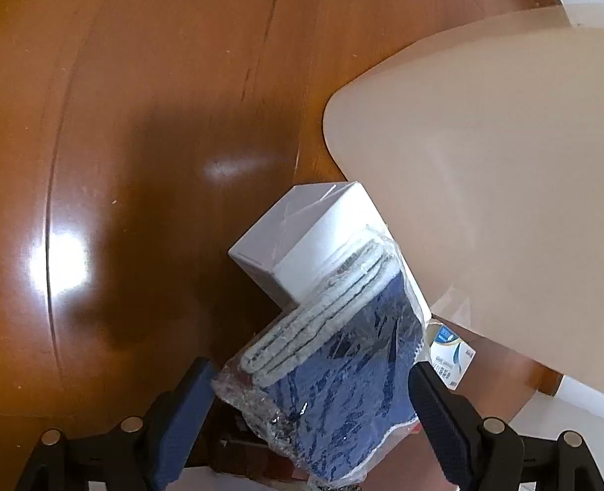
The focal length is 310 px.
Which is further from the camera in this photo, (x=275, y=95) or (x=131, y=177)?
(x=275, y=95)

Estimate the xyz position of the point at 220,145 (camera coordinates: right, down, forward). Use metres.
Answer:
(-0.039, -0.049, 0.138)

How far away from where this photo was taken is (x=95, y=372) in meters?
0.116

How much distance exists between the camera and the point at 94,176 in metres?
0.110

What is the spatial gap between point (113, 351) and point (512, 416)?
0.984 metres

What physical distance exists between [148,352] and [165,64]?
0.466 feet

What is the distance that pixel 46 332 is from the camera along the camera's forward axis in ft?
0.334

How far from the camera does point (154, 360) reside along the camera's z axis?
13.3 centimetres

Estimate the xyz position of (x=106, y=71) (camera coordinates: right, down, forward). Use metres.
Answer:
(-0.089, -0.084, 0.103)

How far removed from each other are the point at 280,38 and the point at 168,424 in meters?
0.184

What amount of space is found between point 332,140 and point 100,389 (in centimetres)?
18.0

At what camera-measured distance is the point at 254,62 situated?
0.457 feet

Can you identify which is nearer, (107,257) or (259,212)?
(107,257)

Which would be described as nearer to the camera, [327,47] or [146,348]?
[146,348]

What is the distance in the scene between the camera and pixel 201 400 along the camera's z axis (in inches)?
3.42

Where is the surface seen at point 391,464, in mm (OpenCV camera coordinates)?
(102, 243, 266)

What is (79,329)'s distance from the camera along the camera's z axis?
111 mm

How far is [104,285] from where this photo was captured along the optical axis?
117mm

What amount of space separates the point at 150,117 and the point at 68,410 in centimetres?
15.3

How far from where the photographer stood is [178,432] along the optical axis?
67 millimetres

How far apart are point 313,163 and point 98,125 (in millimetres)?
114
